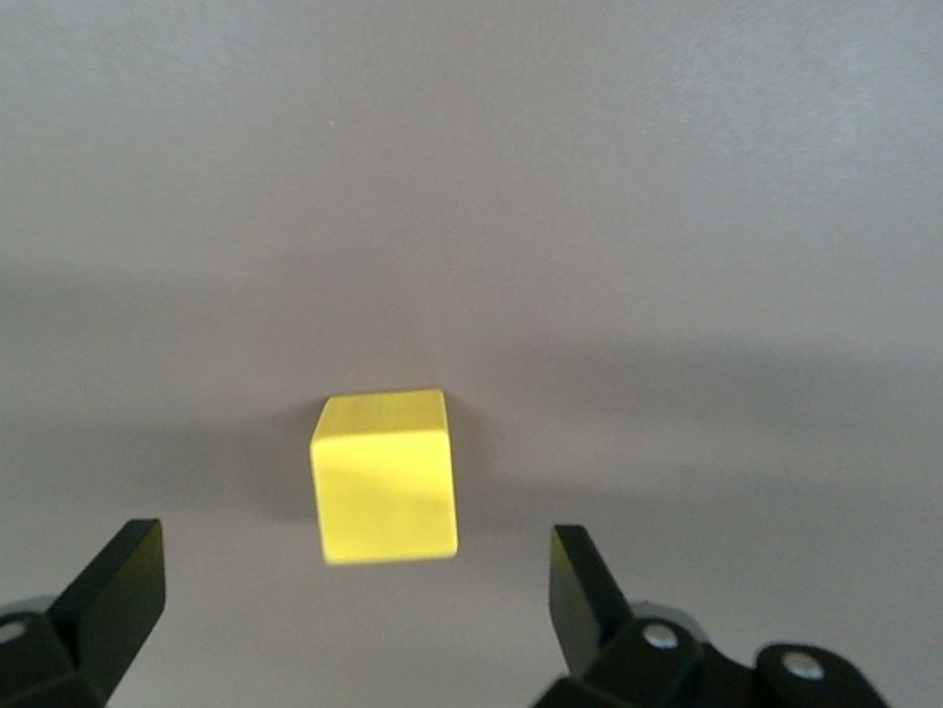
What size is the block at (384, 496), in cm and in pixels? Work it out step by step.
Actual span ≈ 6.8 cm
Endpoints: (375, 392), (390, 562)
Apparent span = √((390 - 375)² + (562 - 392)²) = 171 px
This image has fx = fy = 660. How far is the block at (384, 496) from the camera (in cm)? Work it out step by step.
Depth = focal length · actual span / apparent span = 660 · 6.8 / 171 = 26.2 cm
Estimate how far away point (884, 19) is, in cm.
25.2
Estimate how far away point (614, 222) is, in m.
0.268
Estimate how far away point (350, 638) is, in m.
0.306
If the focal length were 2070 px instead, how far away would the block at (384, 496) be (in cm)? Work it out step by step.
Depth = focal length · actual span / apparent span = 2070 · 6.8 / 171 = 82.3 cm
